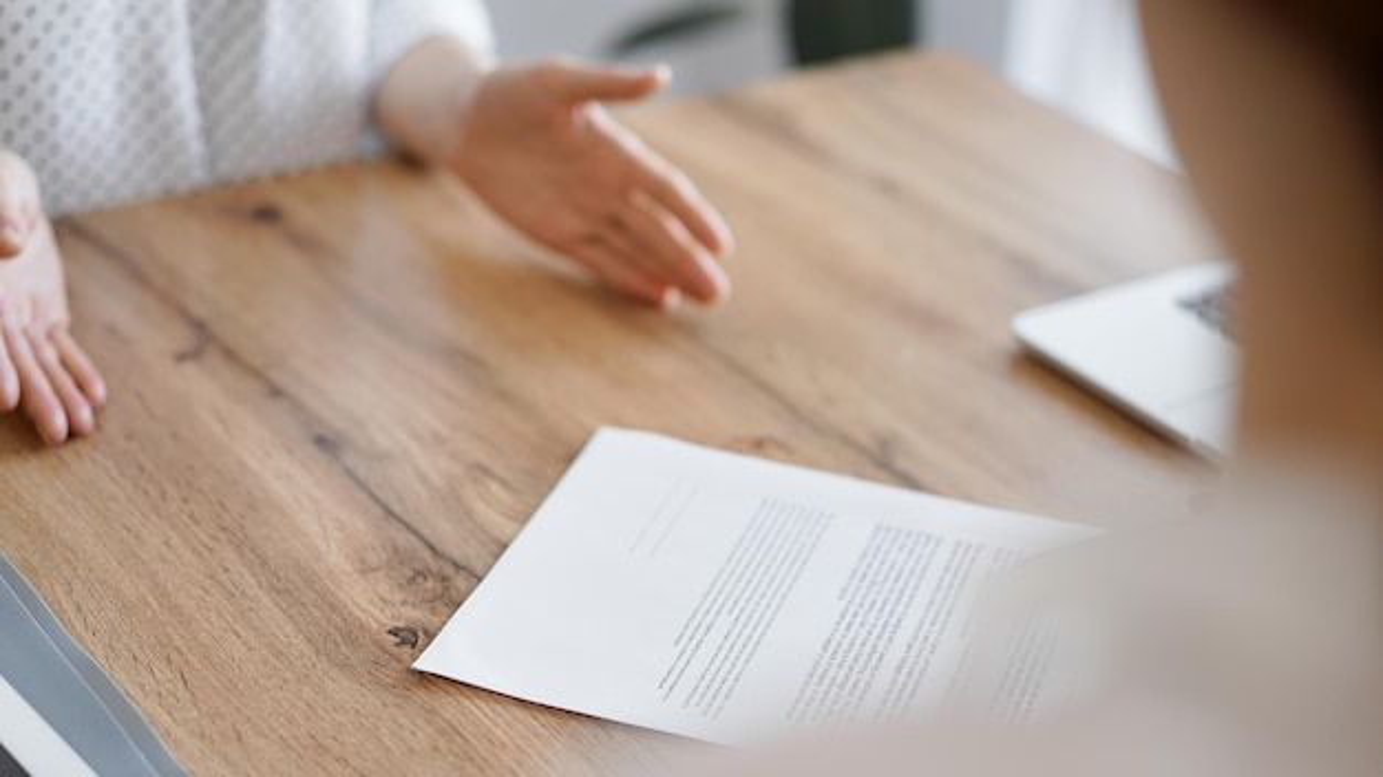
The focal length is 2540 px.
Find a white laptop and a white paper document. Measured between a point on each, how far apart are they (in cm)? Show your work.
White laptop: pixel (1152, 349), depth: about 130.3 cm
White paper document: pixel (738, 594), depth: about 111.2 cm
Gap across the image: about 24.2 cm
Depth gap = 130.3 - 111.2 = 19.1 cm
Straight-line distance = sqrt(gap across the image^2 + depth gap^2) = sqrt(24.2^2 + 19.1^2) = 30.8 cm
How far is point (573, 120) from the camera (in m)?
1.389
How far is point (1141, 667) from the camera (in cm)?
85.2
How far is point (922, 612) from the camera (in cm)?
110.3
